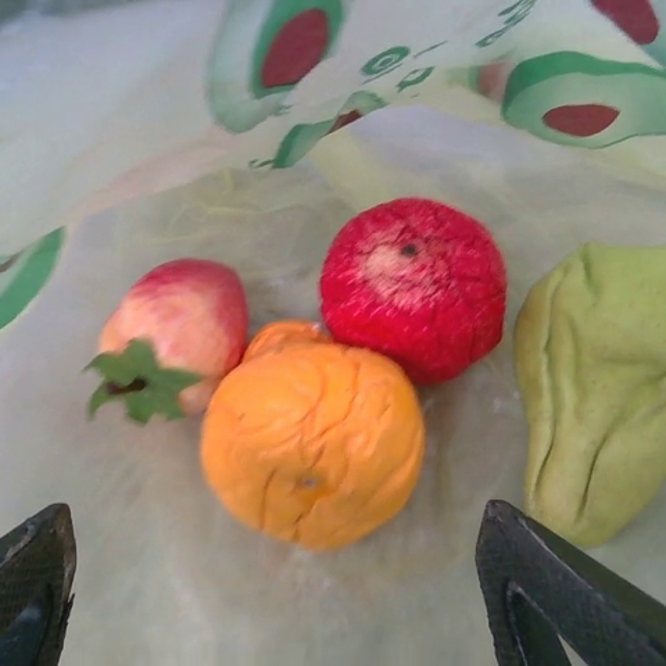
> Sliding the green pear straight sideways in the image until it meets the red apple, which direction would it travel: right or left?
Left.
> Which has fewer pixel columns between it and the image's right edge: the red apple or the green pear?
The green pear.
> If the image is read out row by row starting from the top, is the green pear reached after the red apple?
Yes.
